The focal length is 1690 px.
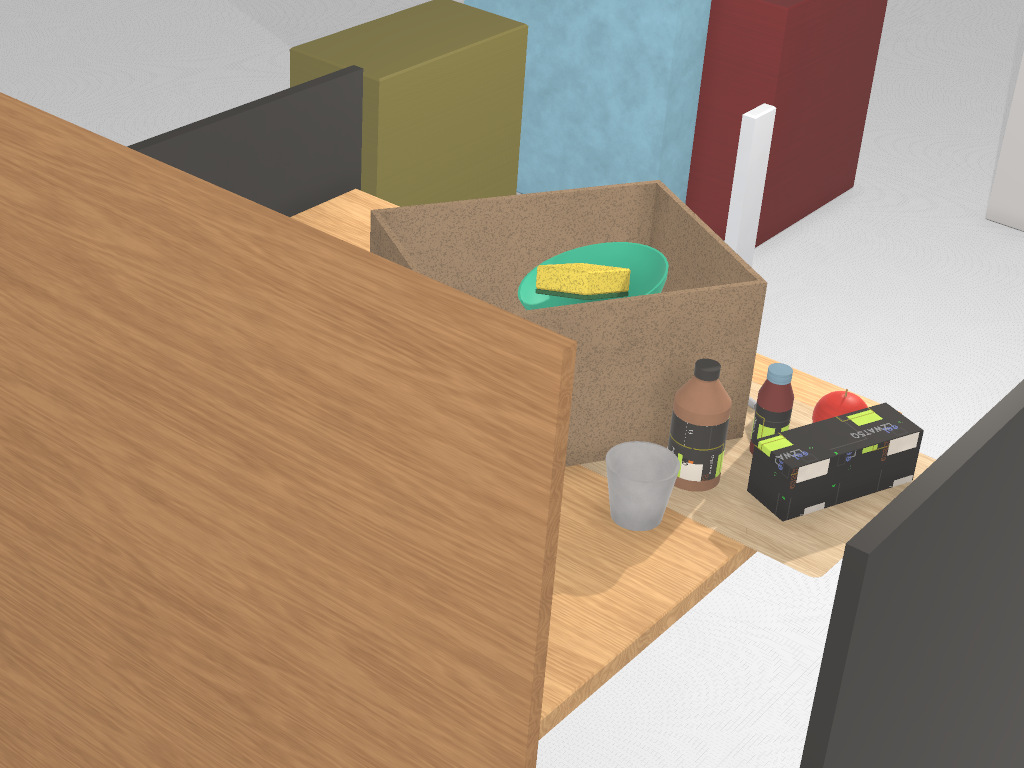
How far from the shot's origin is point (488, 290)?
2.232 metres

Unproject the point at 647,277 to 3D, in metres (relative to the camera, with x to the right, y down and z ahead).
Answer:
(0.172, -0.135, 2.155)

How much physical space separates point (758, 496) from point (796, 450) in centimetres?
7.7

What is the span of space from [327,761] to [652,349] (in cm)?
60.3

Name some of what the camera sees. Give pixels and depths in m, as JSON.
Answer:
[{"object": "sponge", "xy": [582, 281], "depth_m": 2.059}, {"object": "bottle", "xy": [700, 428], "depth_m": 1.973}]

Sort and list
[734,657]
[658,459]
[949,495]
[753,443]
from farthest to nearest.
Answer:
[734,657] → [753,443] → [658,459] → [949,495]

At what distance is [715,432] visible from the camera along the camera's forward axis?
1.980m

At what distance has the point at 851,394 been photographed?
210.9 cm

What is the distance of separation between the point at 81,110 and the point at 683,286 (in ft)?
9.846

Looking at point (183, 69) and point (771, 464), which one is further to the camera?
point (183, 69)

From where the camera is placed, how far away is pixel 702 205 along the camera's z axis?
14.138 ft

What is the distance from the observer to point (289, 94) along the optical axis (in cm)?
248.4

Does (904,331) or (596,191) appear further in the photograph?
(904,331)

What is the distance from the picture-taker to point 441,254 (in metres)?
2.177

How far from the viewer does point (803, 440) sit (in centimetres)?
199.2

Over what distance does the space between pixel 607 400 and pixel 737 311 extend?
7.40 inches

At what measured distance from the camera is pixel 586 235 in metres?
2.244

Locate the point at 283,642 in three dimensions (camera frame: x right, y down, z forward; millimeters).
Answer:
(-246, 279, 1828)
